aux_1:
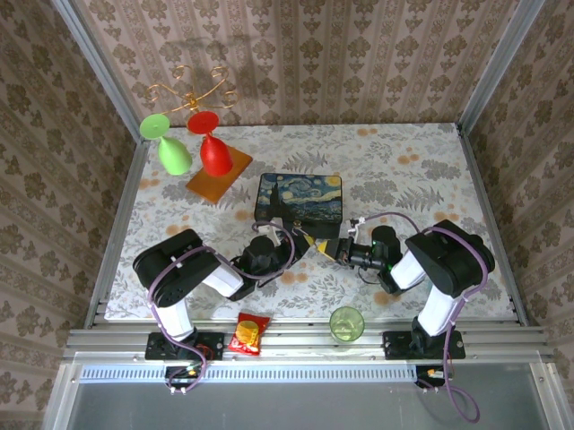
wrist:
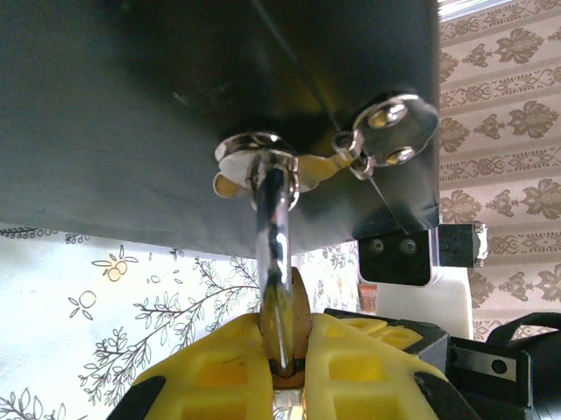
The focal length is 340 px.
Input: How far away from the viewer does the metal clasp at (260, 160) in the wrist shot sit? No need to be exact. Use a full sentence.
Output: From where the picture was taken, the metal clasp at (260, 160) in the wrist shot is about 7 centimetres away.
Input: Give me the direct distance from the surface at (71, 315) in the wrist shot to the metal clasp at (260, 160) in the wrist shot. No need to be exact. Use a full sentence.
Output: The 3D distance between the surface at (71, 315) in the wrist shot and the metal clasp at (260, 160) in the wrist shot comes to 9 centimetres.
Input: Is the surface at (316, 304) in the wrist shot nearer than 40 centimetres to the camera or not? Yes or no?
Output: yes
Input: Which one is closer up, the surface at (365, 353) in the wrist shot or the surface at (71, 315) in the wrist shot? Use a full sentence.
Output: Weighing the surface at (365, 353) in the wrist shot against the surface at (71, 315) in the wrist shot for camera distance, the nearer is the surface at (365, 353) in the wrist shot.
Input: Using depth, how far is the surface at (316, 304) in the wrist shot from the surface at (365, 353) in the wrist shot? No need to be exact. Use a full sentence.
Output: As the crow flies, the surface at (316, 304) in the wrist shot to the surface at (365, 353) in the wrist shot is 25 centimetres.
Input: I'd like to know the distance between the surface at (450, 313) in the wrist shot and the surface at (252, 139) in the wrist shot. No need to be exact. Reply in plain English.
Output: Straight-line distance, the surface at (450, 313) in the wrist shot to the surface at (252, 139) in the wrist shot: 17 centimetres.
